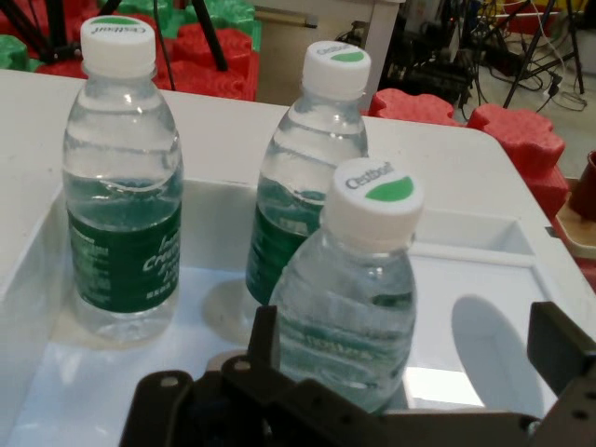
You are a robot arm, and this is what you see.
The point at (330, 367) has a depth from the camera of 8.3 in.
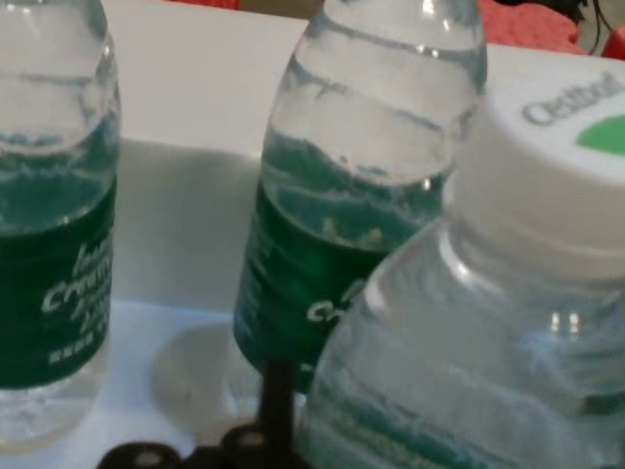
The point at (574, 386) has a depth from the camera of 5.1 in.
